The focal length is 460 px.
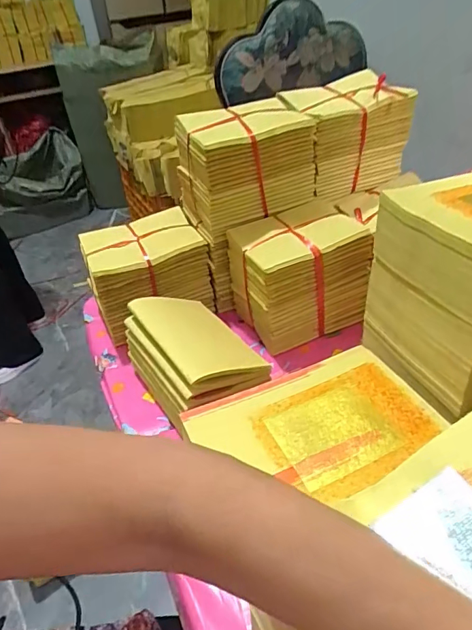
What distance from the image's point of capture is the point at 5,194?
2478 millimetres

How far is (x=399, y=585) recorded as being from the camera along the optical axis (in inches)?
7.70

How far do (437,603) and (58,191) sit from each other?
267.9 cm

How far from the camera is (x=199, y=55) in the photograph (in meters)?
2.37

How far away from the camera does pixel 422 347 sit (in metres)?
0.47

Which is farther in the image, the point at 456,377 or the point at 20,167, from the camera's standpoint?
the point at 20,167

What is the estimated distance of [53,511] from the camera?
0.596 feet

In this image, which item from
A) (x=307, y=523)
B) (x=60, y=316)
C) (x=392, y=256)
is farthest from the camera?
(x=60, y=316)

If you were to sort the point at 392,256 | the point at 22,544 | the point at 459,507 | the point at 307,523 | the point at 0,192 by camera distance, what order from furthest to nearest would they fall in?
the point at 0,192
the point at 392,256
the point at 459,507
the point at 307,523
the point at 22,544

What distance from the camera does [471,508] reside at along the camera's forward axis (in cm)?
29.1

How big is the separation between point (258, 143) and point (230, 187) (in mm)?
64

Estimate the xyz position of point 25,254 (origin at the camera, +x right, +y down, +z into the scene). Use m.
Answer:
(-1.078, -0.308, 2.331)

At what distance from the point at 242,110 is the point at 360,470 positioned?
46.3cm

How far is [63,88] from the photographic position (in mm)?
2514

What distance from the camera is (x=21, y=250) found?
7.660 ft

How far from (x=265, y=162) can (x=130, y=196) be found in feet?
6.44

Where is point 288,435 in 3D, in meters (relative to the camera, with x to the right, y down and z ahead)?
(0.050, 0.117, 0.440)

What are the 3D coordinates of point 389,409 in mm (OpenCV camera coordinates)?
(154, 95, 459)

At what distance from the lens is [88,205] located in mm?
2684

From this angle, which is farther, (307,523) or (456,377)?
(456,377)

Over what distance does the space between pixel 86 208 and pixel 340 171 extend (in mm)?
2350

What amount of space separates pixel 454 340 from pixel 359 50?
1.15m

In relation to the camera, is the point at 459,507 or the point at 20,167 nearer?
the point at 459,507
